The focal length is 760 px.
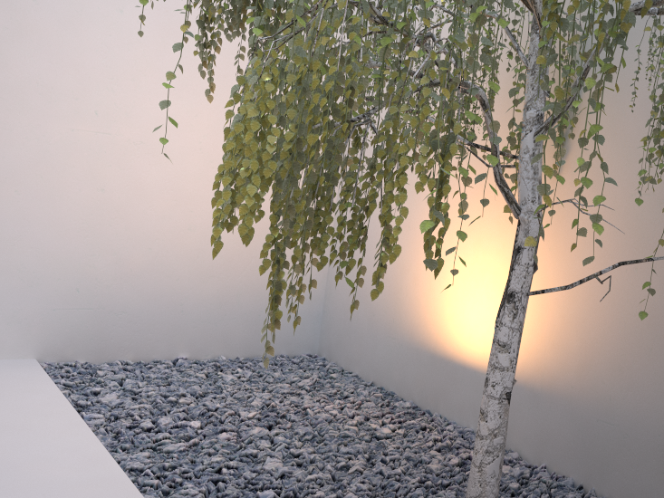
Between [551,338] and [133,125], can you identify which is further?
[133,125]

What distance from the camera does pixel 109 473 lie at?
8.91 feet

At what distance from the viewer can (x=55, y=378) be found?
396 centimetres

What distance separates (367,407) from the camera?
3.77m

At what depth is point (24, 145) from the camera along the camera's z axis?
4052mm

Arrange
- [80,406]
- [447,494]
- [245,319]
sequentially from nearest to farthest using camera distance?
1. [447,494]
2. [80,406]
3. [245,319]

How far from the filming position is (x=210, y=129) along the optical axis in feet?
14.5

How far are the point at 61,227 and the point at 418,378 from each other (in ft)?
6.18

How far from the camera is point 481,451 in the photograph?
2469 millimetres

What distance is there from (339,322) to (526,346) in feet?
5.48

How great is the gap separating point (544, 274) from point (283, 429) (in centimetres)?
127

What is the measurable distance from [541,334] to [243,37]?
63.8 inches

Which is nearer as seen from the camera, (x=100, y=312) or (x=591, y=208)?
(x=591, y=208)

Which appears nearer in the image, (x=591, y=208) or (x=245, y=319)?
(x=591, y=208)

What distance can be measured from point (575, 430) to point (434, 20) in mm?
2261

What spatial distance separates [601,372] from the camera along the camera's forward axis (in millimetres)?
2771

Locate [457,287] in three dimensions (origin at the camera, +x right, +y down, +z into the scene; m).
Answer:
(0.59, 0.18, 3.64)

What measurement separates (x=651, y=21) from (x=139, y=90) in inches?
103

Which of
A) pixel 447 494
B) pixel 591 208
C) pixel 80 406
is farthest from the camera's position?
pixel 80 406

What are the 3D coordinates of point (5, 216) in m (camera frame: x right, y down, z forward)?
(-1.46, -0.14, 4.06)

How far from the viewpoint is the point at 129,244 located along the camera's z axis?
4.31 m

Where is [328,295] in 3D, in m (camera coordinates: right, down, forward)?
(-0.01, 0.29, 4.80)

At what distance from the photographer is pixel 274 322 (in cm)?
173
